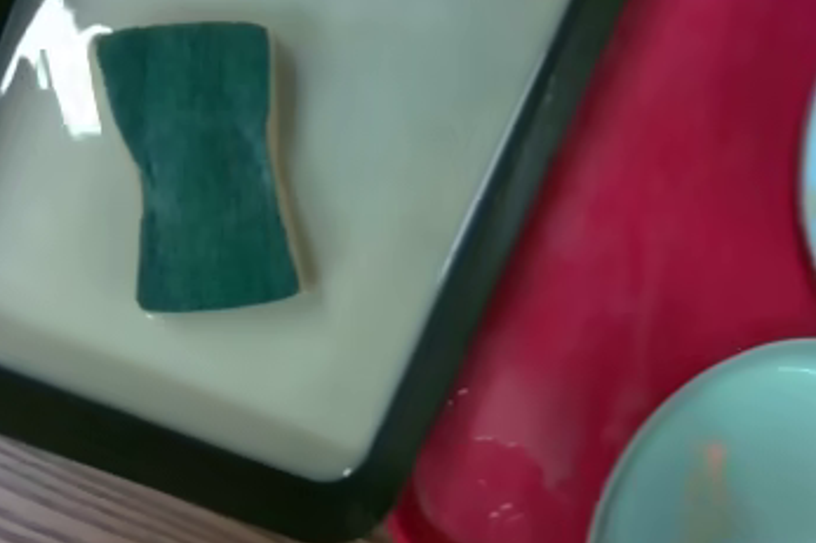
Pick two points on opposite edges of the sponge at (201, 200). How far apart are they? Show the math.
Actual size ≈ 8.9 cm
Endpoints: (181, 25), (215, 309)
Size in the image = √((215 − 181)² + (309 − 25)²) = 286 px
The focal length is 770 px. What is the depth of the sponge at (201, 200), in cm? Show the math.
Depth = focal length × actual size / size in the image = 770 × 8.9 / 286 = 24.0 cm
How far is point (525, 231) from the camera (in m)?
0.290
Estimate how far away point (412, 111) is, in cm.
27.6
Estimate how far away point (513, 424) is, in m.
0.303
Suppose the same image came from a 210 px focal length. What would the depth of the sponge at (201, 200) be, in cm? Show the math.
Depth = focal length × actual size / size in the image = 210 × 8.9 / 286 = 6.5 cm
